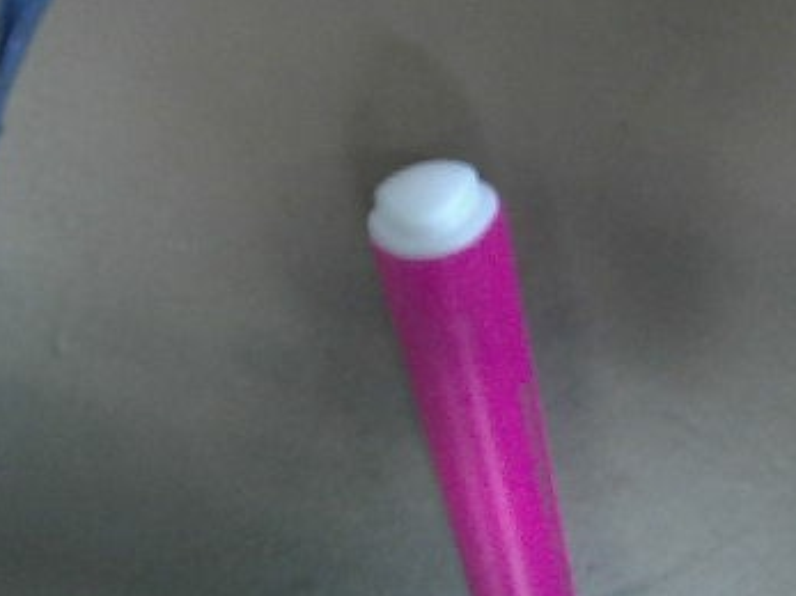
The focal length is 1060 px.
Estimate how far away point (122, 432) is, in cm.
14.9
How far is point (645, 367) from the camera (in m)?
0.143
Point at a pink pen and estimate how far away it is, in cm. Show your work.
Pixel: (494, 498)
Endpoints: (450, 522), (559, 495)
Span in pixels = √((559 - 450)² + (522 - 495)²) = 112 px
True span ≈ 1.6 cm
Depth = focal length × true span / span in pixels = 1060 × 1.6 / 112 = 15.1 cm
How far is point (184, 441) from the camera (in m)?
0.150
